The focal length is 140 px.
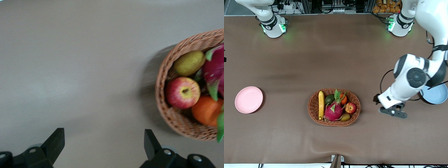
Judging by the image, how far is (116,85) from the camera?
0.359m

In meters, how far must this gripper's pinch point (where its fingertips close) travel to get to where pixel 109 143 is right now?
0.225

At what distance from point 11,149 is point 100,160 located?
0.797 feet

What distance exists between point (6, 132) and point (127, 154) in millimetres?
334

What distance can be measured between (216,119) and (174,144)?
0.131 meters

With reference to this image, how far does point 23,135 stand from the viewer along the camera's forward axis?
36.6 cm

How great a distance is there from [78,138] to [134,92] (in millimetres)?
197

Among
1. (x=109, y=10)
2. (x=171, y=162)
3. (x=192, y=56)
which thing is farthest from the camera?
(x=109, y=10)

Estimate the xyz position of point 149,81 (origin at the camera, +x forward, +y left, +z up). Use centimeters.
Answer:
(35.9, -9.6, 1.0)

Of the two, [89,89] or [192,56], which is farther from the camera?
[89,89]

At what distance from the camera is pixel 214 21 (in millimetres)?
349

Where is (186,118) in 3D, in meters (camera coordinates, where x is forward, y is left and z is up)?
(0.340, -0.186, -0.083)

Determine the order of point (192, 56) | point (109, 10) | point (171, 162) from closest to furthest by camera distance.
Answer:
point (171, 162) → point (192, 56) → point (109, 10)

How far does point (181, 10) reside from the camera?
1.142 ft

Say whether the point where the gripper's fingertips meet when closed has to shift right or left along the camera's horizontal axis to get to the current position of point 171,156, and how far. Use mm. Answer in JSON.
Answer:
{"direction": "right", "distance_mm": 54}

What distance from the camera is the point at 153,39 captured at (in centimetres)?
35.2

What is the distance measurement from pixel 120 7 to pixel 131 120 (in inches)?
11.74

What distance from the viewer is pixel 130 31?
0.351 meters

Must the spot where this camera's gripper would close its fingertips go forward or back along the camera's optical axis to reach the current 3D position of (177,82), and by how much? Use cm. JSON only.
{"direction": "forward", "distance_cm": 12.5}

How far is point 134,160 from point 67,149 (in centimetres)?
18.5

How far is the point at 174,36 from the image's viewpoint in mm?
351

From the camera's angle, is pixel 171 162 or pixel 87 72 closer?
pixel 171 162

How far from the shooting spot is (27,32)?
350 millimetres

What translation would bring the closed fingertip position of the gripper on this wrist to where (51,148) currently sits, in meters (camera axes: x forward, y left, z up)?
(-0.046, 0.044, 0.007)

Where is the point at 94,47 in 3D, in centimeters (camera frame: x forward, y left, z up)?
(35.3, 4.9, 10.0)

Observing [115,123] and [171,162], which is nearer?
[171,162]

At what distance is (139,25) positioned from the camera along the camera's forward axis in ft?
1.148
